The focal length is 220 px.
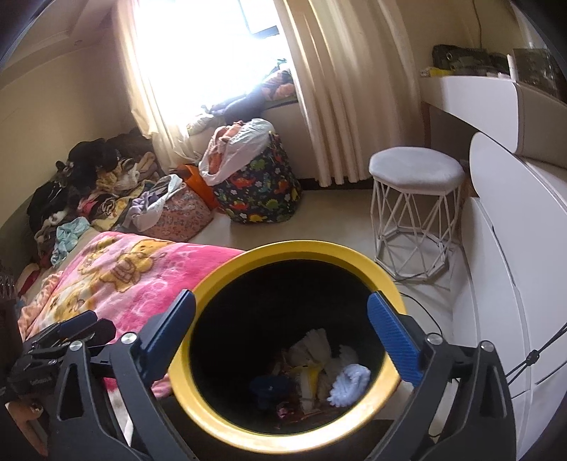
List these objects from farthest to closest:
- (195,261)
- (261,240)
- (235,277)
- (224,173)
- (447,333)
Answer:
(261,240) > (224,173) > (447,333) > (195,261) > (235,277)

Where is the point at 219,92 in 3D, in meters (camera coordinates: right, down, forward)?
(-0.537, -1.208, 1.520)

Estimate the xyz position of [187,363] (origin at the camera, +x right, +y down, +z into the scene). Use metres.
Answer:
(-0.110, 0.150, 0.201)

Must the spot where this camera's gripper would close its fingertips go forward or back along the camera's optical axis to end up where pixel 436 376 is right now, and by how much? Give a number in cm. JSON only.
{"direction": "back", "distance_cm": 8.3}

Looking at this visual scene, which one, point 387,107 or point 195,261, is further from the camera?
point 387,107

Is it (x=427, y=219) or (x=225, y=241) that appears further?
(x=225, y=241)

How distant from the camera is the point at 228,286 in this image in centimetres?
30.2

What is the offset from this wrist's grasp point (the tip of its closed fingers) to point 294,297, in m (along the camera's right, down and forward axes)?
(0.019, 0.066, 0.211)

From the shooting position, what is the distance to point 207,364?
0.239 metres

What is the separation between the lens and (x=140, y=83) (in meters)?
1.239

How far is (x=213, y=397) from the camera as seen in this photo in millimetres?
195

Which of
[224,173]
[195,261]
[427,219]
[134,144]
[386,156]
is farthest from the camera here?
[134,144]

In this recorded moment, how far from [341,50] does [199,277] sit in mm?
1196

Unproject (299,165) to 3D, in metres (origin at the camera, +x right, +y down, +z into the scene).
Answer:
(0.117, -0.461, 1.418)

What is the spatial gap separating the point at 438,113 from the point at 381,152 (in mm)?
580

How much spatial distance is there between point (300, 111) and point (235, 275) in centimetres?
120.7

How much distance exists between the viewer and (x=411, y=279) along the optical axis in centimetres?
75.8

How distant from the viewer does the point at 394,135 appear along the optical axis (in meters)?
0.969

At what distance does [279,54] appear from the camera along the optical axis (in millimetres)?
1196

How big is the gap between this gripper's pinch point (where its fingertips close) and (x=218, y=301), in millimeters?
195

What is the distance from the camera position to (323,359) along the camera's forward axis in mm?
352

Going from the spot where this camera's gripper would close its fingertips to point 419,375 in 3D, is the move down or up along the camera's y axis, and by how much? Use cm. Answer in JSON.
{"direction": "down", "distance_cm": 1.8}

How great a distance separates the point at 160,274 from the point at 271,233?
36.17 inches

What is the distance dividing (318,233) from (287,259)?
88.3cm

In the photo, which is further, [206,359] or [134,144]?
[134,144]

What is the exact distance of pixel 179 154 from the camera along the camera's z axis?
158.8cm

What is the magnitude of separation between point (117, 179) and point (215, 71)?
3.993ft
